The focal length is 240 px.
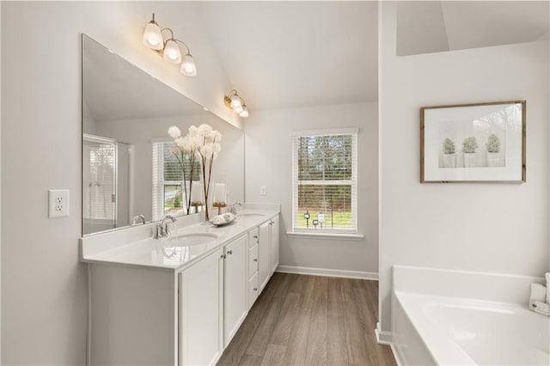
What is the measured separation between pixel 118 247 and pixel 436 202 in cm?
218

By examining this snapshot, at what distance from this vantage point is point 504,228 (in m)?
1.72

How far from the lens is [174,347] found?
3.86 feet

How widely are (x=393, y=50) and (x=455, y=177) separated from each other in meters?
1.06

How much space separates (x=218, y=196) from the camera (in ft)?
8.56

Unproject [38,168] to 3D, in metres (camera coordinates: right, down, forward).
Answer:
(-1.06, -0.06, 1.10)

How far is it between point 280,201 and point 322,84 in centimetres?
161

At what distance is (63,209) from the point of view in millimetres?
1190

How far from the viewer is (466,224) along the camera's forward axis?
177 centimetres

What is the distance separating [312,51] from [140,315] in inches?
109

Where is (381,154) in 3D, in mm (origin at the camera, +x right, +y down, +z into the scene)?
(836, -227, 1925)

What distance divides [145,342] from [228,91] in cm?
270

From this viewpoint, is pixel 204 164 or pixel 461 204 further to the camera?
pixel 204 164

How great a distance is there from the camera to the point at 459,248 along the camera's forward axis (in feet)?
5.85

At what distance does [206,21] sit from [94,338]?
2.76m

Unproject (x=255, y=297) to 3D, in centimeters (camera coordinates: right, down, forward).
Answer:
(-18, 110, 233)

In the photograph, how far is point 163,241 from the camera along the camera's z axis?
5.56 ft

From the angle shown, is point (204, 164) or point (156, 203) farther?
point (204, 164)

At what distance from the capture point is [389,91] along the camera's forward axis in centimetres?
188

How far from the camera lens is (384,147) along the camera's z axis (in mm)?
1896

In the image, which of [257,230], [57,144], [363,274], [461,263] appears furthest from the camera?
[363,274]

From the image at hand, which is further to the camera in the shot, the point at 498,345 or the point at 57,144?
the point at 498,345

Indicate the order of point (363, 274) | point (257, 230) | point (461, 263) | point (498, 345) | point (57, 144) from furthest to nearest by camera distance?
point (363, 274) > point (257, 230) > point (461, 263) > point (498, 345) > point (57, 144)
